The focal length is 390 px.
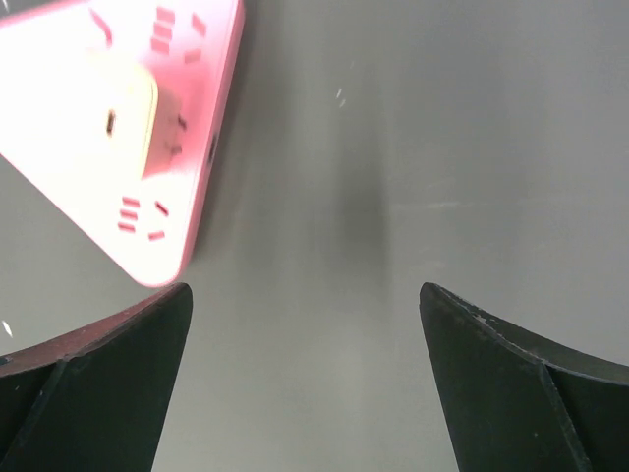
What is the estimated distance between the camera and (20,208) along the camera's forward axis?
0.720 feet

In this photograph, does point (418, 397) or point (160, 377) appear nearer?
point (160, 377)

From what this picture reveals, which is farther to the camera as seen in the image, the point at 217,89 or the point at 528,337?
the point at 217,89

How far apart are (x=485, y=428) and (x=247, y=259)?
0.151 metres

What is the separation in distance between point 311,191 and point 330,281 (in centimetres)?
5.2

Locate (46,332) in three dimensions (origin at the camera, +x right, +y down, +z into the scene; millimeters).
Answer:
(-165, 58, 234)

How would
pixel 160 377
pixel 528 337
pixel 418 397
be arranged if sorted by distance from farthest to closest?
pixel 418 397 → pixel 160 377 → pixel 528 337

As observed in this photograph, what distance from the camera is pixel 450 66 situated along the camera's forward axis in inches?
7.54

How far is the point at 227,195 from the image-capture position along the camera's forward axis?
21.1 cm

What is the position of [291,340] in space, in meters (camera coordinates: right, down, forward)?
(-0.014, 0.060, 0.226)

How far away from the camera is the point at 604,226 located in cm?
20.3

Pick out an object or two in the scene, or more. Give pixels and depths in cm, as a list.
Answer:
- socket [69, 187]: 17.6 cm

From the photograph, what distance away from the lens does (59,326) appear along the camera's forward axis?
233 mm

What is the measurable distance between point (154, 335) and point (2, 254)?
17.9 cm

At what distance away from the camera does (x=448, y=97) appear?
19.5 centimetres

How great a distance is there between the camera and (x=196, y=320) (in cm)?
22.7

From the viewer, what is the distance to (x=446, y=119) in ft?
0.646

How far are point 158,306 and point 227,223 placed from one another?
102 mm
